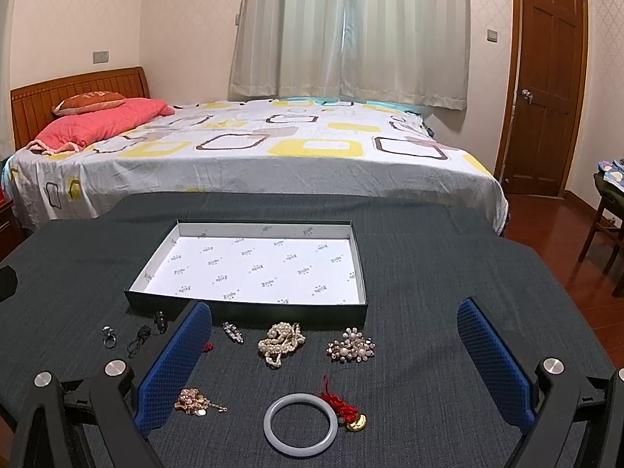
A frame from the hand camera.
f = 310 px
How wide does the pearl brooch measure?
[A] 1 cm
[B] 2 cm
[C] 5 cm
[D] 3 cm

[C] 5 cm

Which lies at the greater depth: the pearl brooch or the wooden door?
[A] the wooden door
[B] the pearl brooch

[A] the wooden door

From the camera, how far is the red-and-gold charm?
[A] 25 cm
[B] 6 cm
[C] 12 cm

[A] 25 cm

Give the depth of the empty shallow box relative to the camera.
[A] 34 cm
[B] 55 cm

[A] 34 cm

